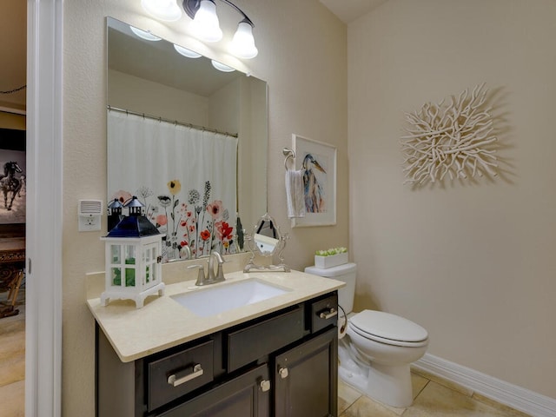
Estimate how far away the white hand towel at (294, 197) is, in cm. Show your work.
Edge pixels: (293, 169), (296, 218)
Real span ≈ 33.6 cm
Apparent span = √((296 − 293)² + (218 − 169)²) = 49 px
Focal length ≈ 270 px
Depth = focal length × real span / apparent span = 270 × 33.6 / 49 = 185.1 cm
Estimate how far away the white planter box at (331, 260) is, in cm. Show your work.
Edge pixels: (314, 262), (348, 259)
Real span ≈ 24.7 cm
Apparent span = √((348 − 314)² + (262 − 259)²) = 34 px
Depth = focal length × real span / apparent span = 270 × 24.7 / 34 = 196.1 cm
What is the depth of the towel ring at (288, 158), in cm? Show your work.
Edge pixels: (285, 147), (288, 169)
Real span ≈ 15.6 cm
Apparent span = √((288 − 285)² + (169 − 147)²) = 22 px
Depth = focal length × real span / apparent span = 270 × 15.6 / 22 = 191.5 cm
